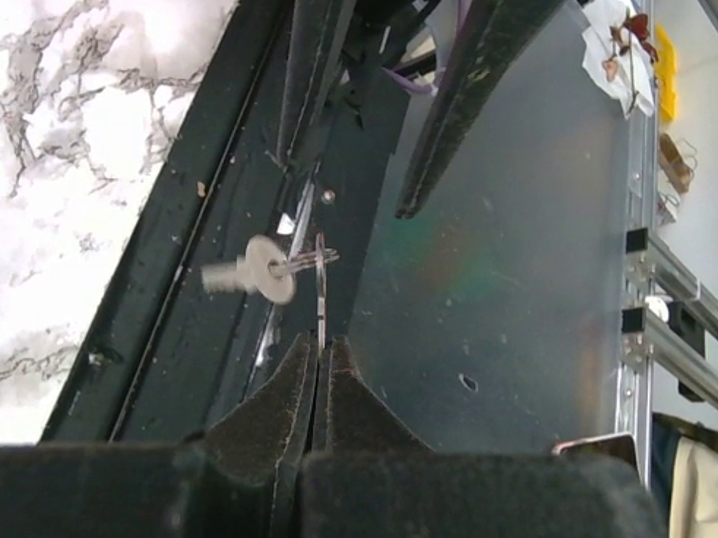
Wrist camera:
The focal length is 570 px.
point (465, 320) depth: 19.4 inches.
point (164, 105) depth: 13.6 inches.
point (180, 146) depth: 13.8 inches.
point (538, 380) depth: 21.6 inches.
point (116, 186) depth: 12.5 inches.
